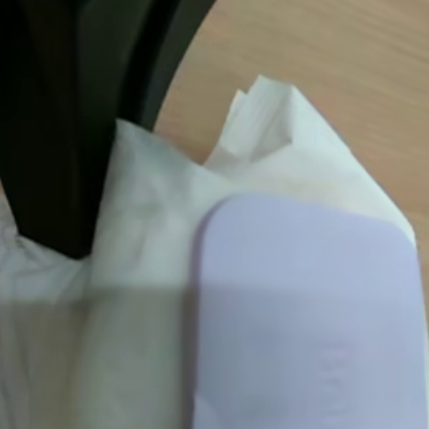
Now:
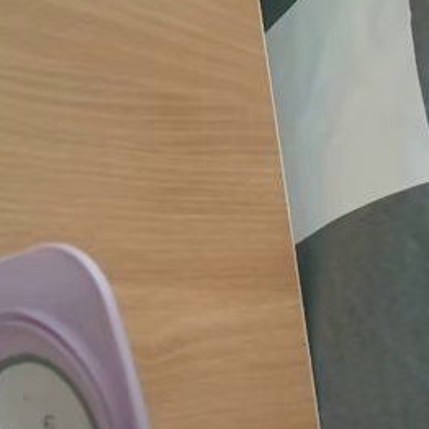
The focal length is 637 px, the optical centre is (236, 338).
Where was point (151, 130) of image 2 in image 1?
out of view
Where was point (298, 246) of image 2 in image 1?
out of view
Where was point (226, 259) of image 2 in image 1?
out of view
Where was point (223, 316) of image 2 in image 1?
out of view
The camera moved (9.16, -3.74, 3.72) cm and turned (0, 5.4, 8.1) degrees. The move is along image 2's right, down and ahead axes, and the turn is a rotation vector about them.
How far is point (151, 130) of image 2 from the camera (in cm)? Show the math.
Same point in image 1: out of view, so can't triangulate
Depth ≈ 23.5 cm
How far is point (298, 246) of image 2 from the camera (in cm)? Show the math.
Same point in image 1: out of view, so can't triangulate
Depth ≈ 27.0 cm
